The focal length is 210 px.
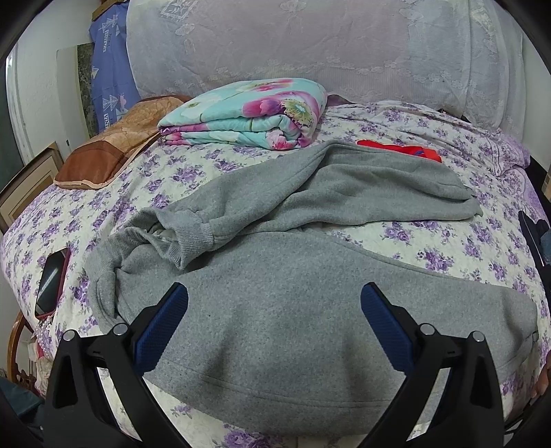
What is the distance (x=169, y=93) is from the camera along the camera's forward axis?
2.509ft

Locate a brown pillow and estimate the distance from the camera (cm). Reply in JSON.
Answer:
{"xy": [114, 145], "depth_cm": 43.7}

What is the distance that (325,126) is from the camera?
1.983ft

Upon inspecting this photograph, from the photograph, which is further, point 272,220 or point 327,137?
point 327,137

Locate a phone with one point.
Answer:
[52,279]

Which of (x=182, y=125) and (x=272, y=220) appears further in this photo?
(x=182, y=125)

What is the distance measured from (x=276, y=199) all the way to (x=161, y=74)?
0.937 metres

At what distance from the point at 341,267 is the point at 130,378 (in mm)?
222

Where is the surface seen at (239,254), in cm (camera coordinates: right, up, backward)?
(-3.9, -3.2, -23.8)

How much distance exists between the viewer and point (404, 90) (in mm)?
556

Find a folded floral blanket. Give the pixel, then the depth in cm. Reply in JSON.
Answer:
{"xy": [248, 114], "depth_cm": 44.6}

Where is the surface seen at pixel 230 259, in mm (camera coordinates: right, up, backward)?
(-48, -37, -232)

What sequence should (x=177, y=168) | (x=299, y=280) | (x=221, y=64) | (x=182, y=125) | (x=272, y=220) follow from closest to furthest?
1. (x=299, y=280)
2. (x=272, y=220)
3. (x=177, y=168)
4. (x=182, y=125)
5. (x=221, y=64)

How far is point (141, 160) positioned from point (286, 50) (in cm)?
64.4

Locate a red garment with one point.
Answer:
(403, 150)

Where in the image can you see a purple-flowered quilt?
[465,241]

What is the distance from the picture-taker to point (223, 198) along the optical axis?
26.8 cm

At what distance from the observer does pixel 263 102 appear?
0.431 meters

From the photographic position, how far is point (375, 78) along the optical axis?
0.582 m

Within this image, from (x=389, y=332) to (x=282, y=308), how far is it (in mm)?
131

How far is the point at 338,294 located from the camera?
0.206 meters

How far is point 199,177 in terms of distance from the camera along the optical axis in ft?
1.264
